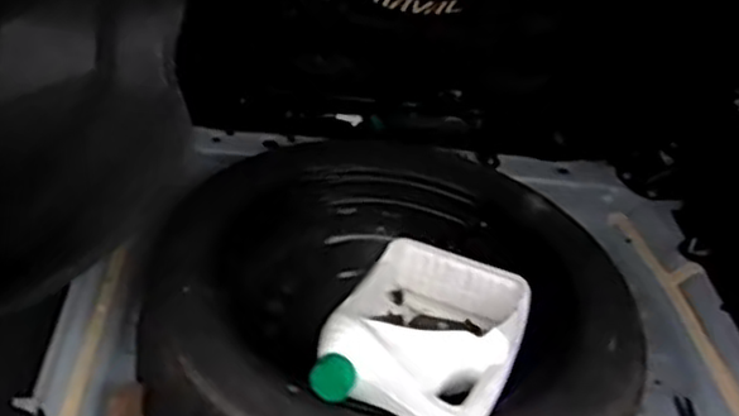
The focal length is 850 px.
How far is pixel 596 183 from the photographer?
5.225 ft

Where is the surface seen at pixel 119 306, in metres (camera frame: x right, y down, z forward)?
(-0.357, 0.136, 1.215)

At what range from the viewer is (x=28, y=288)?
2.649ft

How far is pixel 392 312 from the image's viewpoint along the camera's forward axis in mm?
1183

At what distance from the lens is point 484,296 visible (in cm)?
120.0

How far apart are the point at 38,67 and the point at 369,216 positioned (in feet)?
2.22

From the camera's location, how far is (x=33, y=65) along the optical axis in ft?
2.60

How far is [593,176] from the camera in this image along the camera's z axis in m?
1.62

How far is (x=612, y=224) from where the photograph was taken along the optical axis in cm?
157.9

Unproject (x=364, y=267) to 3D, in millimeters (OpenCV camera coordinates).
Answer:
(-10, 85, 1316)

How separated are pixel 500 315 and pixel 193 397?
0.44 meters

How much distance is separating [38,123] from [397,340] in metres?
0.47

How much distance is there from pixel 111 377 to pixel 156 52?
51.6cm

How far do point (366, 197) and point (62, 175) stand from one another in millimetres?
642

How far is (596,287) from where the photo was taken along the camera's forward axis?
4.066ft

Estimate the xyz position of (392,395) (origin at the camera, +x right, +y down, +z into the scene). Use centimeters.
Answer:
(2.3, 20.1, 97.4)

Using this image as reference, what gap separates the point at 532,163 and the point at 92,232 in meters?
1.00

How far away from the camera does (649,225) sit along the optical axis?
156.6 centimetres
